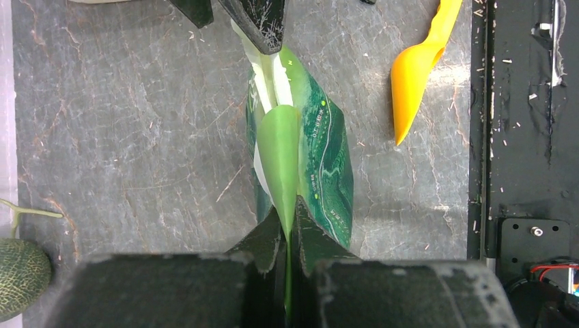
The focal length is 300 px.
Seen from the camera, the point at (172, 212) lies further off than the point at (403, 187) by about 67 millimetres.
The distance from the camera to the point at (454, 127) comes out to 362 millimetres.
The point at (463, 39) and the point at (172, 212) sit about 459 millimetres from each other.
